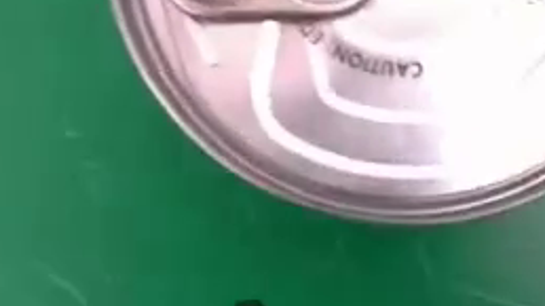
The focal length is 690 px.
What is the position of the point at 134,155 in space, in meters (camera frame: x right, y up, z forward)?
(-0.025, -0.001, 0.132)

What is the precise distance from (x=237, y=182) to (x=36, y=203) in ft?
0.127

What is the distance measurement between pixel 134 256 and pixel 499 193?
0.225ft

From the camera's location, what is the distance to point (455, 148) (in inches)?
4.78

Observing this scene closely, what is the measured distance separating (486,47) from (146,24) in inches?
2.47

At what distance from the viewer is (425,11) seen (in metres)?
0.124

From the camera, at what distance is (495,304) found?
118 mm

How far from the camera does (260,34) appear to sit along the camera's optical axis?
5.05 inches

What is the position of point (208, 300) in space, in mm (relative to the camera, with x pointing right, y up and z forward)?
(-12, -28, 127)

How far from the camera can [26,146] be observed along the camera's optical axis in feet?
0.443

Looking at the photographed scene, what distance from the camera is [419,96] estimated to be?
0.123m

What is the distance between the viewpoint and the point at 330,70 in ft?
0.414

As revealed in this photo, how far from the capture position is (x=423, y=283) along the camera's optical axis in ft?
0.395

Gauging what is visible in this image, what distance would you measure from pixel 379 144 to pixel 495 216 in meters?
0.025

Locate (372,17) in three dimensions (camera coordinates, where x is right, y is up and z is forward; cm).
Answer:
(1.9, 2.4, 12.6)

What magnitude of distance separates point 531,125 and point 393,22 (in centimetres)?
3.1

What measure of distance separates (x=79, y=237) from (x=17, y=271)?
14 mm

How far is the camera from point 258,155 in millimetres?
127
